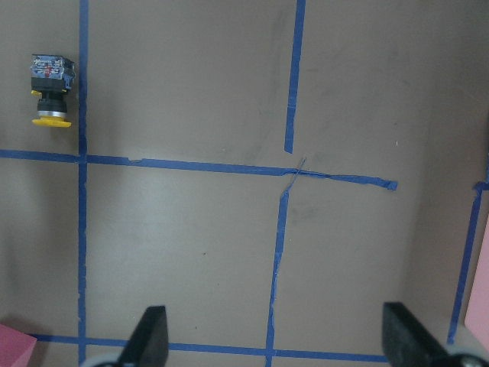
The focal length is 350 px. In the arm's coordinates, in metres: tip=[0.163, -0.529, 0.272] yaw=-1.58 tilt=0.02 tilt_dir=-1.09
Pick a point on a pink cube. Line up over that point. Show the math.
Pink cube: at (17, 344)
Where the gripper would land: (254, 210)
Error right in the picture ≈ -0.297 m
Error up in the picture ≈ -0.158 m
Picture right, in the arm's axes = (cos(yaw), sin(yaw)) = (cos(-1.58), sin(-1.58)) = (-0.009, -1.000)
Picture up, in the arm's axes = (-sin(yaw), cos(yaw)) = (1.000, -0.009)
Move = error right × picture right + error up × picture up = -0.297 × (-0.009, -1.000) + (-0.158) × (1.000, -0.009) = (-0.155, 0.298) m
New position = tip + move = (0.163, -0.529) + (-0.155, 0.298) = (0.008, -0.231) m
Length of the move = √((-0.155)² + 0.298²) = 0.336 m
Lined up to begin with (within 0.02 m)? 0.336 ≥ 0.02, so no
